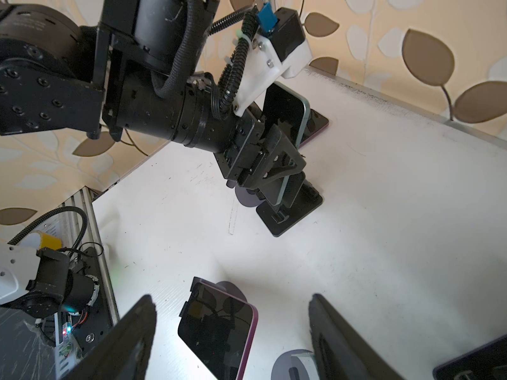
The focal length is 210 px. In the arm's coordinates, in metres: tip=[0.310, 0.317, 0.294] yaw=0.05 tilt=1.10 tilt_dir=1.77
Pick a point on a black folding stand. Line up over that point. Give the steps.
Black folding stand: at (292, 213)
Going straight down, the gripper lands at: (284, 335)
Error right in the image: about 0.040 m
Error up in the image: about 0.178 m
Image right, in the arm's axes = (cos(yaw), sin(yaw)) = (cos(0.05), sin(0.05)) = (0.999, 0.050)
Image up, in the arm's axes = (-sin(yaw), cos(yaw)) = (-0.050, 0.999)
Move = error right * image right + error up * image up = 0.040 * (0.999, 0.050) + 0.178 * (-0.050, 0.999) = (0.031, 0.180) m
Goal = tip + move = (0.310, 0.317) + (0.031, 0.180) = (0.341, 0.497) m
Length of the move = sqrt(0.031^2 + 0.180^2) = 0.183 m
Lined up before the move (within 0.02 m)? 0.183 >= 0.02, so no
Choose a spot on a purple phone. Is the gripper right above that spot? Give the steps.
Purple phone: at (216, 332)
Going straight down, the gripper lands at: (284, 335)
Error right in the image: about -0.068 m
Error up in the image: about -0.002 m
Image right, in the arm's axes = (cos(yaw), sin(yaw)) = (cos(0.05), sin(0.05)) = (0.999, 0.050)
Image up, in the arm's axes = (-sin(yaw), cos(yaw)) = (-0.050, 0.999)
Move = error right * image right + error up * image up = -0.068 * (0.999, 0.050) + (-0.002) * (-0.050, 0.999) = (-0.068, -0.005) m
Goal = tip + move = (0.310, 0.317) + (-0.068, -0.005) = (0.242, 0.312) m
Length of the move = sqrt((-0.068)^2 + (-0.005)^2) = 0.068 m
Lined up (within 0.02 m)? 0.068 >= 0.02, so no
